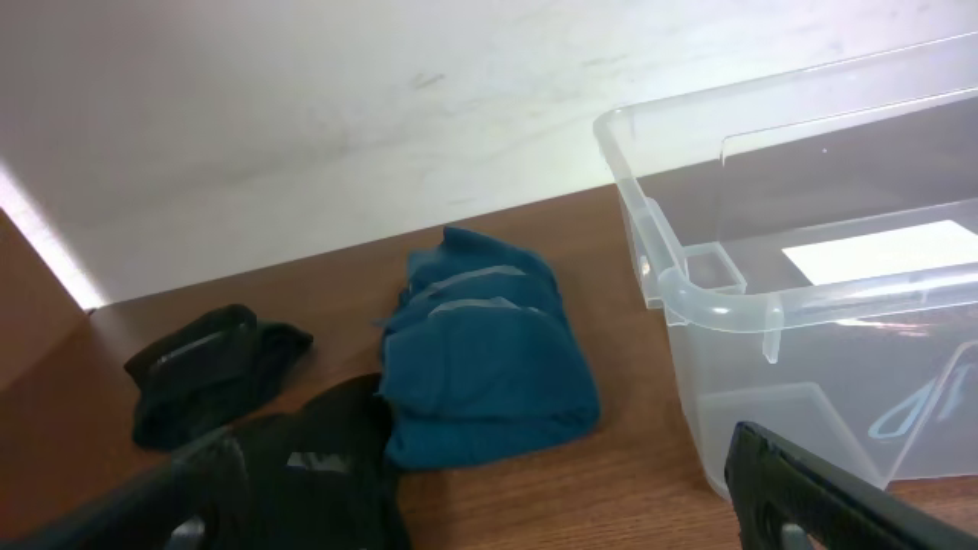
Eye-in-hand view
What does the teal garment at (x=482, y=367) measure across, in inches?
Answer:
About 4.7 in, judging by the image.
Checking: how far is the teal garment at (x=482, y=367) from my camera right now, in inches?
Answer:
Roughly 10.9 in.
